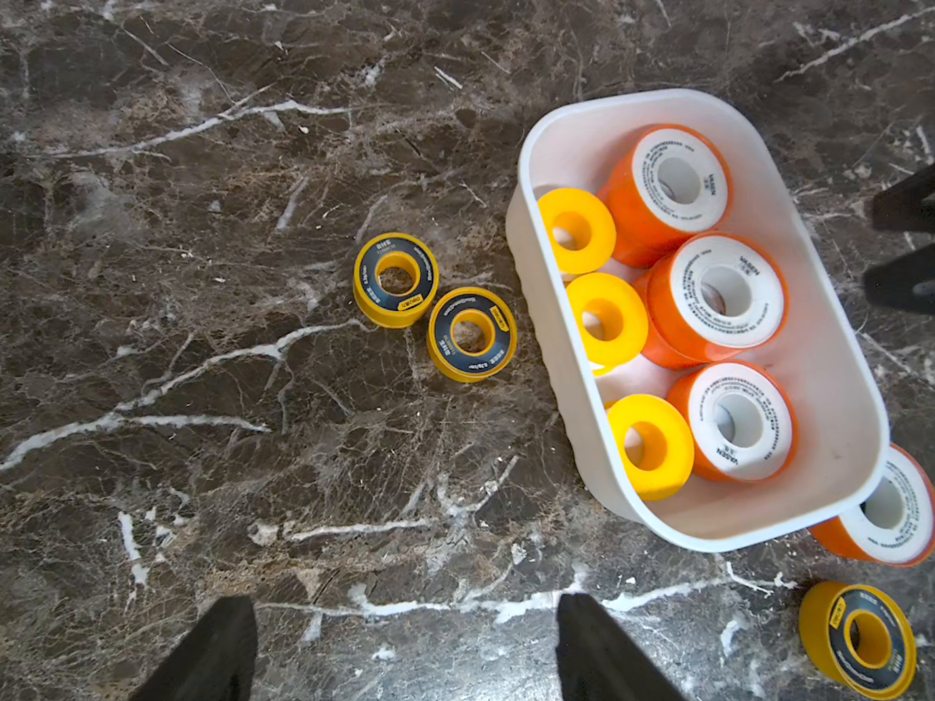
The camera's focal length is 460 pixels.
Question: Find the sealing tape spool at x=857, y=634 in the image. Is the plain yellow spool at x=645, y=414 to the right or left of it?
A: right B: left
Answer: B

Question: In the frame, is the white storage box at x=717, y=515 right or left of the jaws?
A: left B: right
Answer: B

Question: To get to the sealing tape spool at x=857, y=634, what vertical direction in the photo does the white storage box at x=717, y=515 need to move in?
A: up B: down
Answer: B

Question: If the plain yellow spool at x=645, y=414 were slid to the sealing tape spool at x=857, y=634, which way would it move in the image, down or up?
A: up B: down
Answer: B

